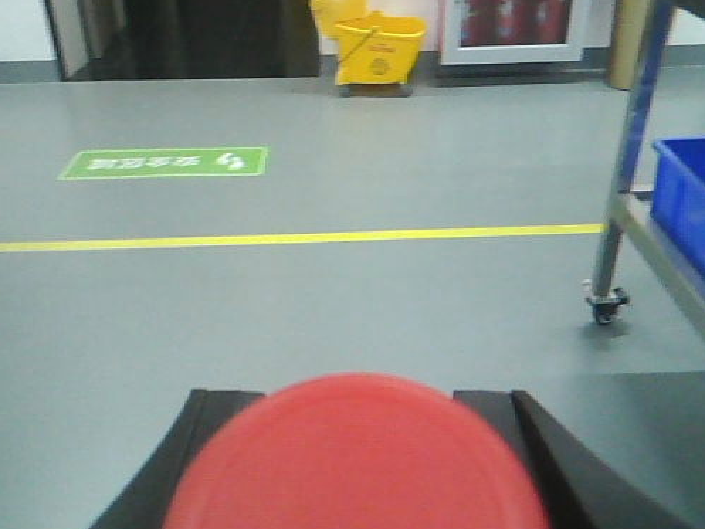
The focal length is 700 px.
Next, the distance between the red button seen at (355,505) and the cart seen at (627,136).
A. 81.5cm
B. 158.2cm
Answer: B. 158.2cm
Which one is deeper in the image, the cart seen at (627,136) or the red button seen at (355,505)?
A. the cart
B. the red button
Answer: A. the cart
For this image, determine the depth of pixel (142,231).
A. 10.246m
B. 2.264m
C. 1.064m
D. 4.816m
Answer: B. 2.264m
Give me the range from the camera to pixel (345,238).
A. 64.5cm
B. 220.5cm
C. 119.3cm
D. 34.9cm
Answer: B. 220.5cm
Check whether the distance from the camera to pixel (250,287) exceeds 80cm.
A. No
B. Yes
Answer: B. Yes
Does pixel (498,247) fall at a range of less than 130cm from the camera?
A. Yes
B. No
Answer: B. No
